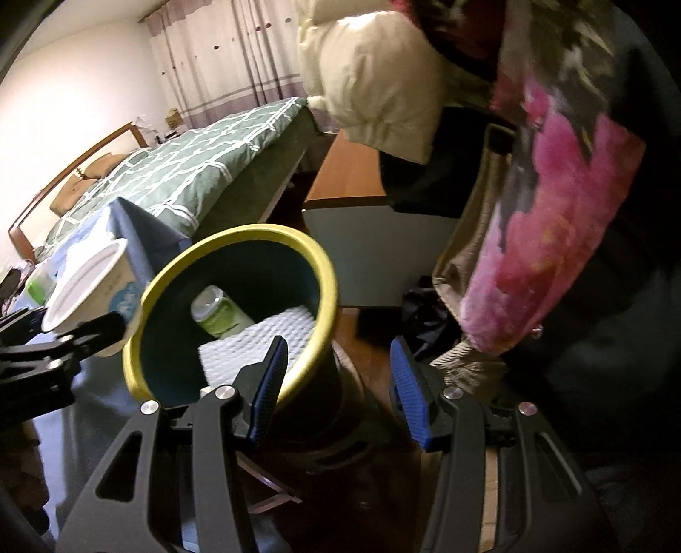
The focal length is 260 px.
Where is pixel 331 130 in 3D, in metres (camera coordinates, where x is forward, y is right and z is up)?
(2.557, -0.071, 1.626)

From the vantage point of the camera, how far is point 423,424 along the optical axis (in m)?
0.067

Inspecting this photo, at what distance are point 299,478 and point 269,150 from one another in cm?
147.2

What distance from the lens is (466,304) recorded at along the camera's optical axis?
151 millimetres

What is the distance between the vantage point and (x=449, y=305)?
0.238 meters

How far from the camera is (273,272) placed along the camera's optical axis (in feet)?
1.031

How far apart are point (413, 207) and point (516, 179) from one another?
24.0 cm

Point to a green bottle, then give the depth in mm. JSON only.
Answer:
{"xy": [221, 317], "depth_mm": 294}

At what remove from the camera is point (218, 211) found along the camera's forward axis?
2.978ft

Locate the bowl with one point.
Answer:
(85, 289)

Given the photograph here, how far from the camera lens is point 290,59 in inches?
78.87

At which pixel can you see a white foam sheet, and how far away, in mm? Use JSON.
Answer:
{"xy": [259, 340], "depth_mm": 288}

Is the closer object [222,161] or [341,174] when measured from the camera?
[341,174]

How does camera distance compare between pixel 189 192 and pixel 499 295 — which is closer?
pixel 499 295

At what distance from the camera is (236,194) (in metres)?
1.008

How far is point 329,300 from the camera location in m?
0.202

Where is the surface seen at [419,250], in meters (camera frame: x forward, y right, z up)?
(0.598, 0.195, 0.067)

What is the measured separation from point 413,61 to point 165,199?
36.21 inches

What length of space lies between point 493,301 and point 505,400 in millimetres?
153

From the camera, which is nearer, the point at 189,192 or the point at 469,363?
the point at 469,363
